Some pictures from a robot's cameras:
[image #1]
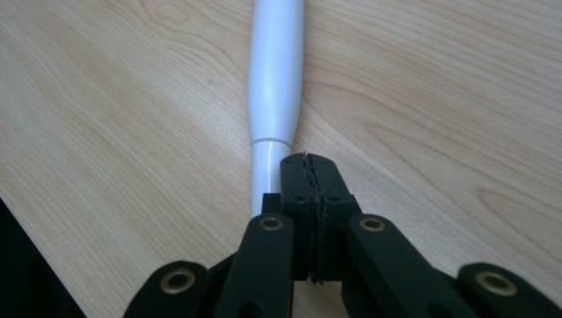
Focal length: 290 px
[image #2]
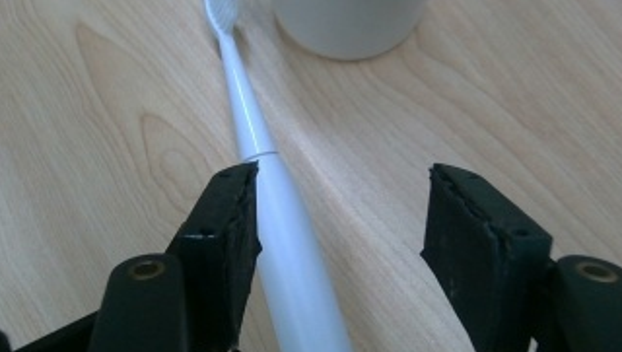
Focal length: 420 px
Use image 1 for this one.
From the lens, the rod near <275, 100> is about 124 millimeters away.
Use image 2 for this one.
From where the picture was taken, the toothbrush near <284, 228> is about 158 millimeters away.
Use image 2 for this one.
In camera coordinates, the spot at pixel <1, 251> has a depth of 171 millimeters.
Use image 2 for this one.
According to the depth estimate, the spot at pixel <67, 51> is 190 millimeters from the camera.
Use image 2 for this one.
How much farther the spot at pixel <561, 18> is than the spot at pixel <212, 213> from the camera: 118 millimeters.
